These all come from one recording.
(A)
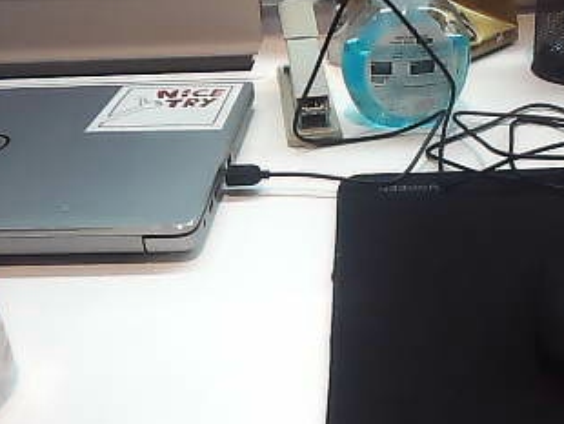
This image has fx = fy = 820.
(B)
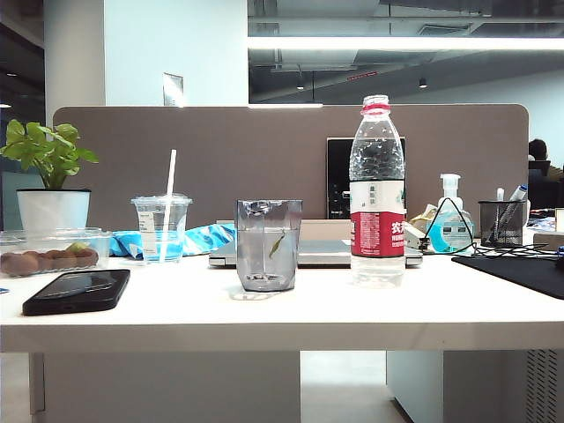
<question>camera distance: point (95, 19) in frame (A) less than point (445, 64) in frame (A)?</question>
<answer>no</answer>
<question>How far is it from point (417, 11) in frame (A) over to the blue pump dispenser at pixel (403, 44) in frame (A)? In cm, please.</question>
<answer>2.3 cm</answer>
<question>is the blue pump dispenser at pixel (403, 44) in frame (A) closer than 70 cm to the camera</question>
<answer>yes</answer>
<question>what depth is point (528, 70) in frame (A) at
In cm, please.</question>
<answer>66.1 cm</answer>
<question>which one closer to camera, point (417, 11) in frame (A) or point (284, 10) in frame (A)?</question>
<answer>point (417, 11) in frame (A)</answer>
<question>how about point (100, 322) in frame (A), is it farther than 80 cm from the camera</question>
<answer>no</answer>
